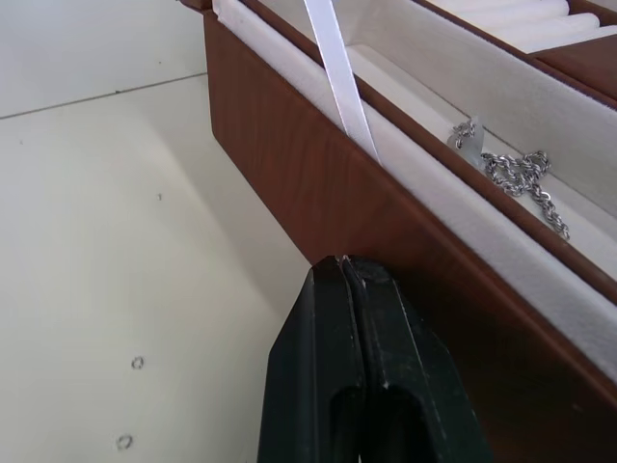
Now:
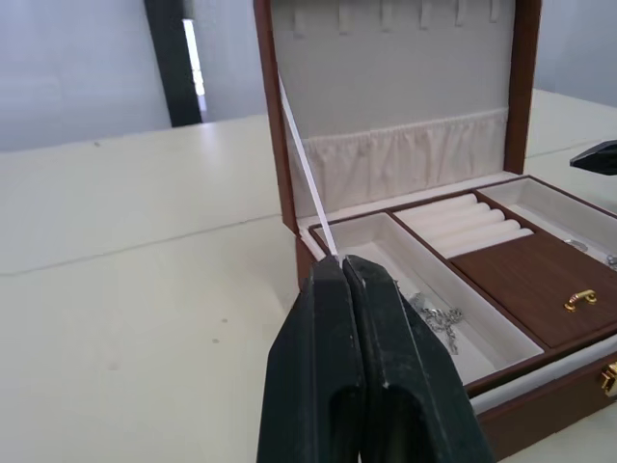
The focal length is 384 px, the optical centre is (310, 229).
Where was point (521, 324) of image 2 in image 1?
out of view
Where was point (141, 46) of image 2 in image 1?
out of view
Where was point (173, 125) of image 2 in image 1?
out of view
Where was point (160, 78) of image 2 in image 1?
out of view
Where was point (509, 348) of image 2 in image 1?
out of view
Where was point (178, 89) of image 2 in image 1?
out of view
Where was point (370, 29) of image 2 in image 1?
out of view
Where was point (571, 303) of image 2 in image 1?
out of view
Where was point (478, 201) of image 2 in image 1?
out of view
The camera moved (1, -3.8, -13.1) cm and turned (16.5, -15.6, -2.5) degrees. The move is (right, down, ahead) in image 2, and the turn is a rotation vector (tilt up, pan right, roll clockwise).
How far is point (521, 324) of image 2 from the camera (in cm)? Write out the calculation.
Same point in image 1: out of view, so can't triangulate
Depth ≈ 19.3 cm
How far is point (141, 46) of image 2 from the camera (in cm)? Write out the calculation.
Same point in image 1: out of view, so can't triangulate
Depth ≈ 74.8 cm
